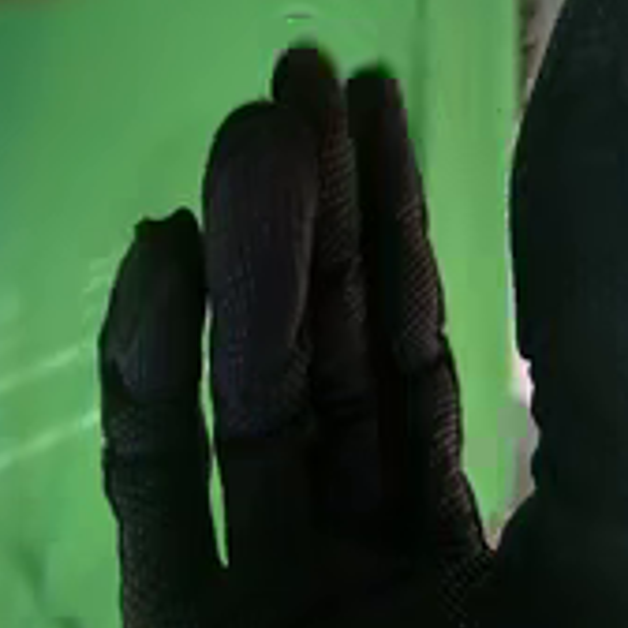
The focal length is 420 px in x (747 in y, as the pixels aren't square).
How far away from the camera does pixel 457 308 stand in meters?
1.378

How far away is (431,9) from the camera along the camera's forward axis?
4.079 ft

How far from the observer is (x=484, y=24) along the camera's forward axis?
1314 mm

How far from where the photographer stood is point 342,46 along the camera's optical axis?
1241 millimetres

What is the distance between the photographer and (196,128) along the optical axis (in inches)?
45.21

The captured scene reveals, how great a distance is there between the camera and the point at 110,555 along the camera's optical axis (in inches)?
48.37

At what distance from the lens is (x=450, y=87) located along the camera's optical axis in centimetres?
129.0

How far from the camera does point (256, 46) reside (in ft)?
3.900

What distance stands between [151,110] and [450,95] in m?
0.868

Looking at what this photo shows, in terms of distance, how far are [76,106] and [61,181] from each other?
11.0 cm

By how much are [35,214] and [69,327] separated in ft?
0.568

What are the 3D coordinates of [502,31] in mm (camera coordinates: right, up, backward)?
(611, 514, -1348)

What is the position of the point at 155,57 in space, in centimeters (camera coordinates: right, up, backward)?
(-40.8, 37.1, -109.1)

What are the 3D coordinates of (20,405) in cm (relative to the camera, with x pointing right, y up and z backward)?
(-74.8, -13.2, -108.2)

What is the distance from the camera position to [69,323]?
1095mm

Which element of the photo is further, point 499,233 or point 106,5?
point 499,233

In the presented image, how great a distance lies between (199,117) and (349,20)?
46.0 cm

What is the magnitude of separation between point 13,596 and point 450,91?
4.834ft

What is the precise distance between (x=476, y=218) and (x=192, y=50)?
919 millimetres
